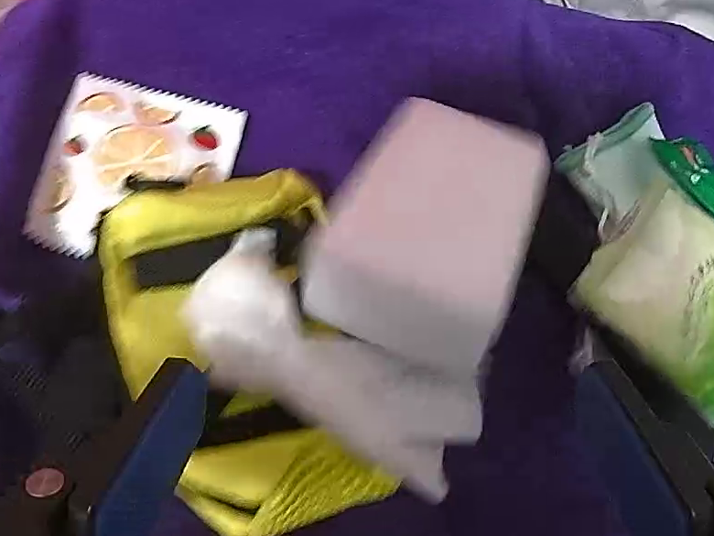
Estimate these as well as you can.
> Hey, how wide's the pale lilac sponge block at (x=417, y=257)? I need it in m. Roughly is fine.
Best guess: 0.06 m.
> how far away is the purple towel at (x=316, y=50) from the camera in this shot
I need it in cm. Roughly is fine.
Looks like 20 cm.
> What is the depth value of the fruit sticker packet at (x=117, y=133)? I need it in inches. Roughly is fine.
I'd say 7 in.
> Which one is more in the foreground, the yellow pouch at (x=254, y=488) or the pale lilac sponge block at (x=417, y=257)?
It looks like the yellow pouch is nearer.
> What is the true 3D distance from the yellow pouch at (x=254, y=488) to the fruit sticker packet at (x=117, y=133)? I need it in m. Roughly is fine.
About 0.12 m apart.
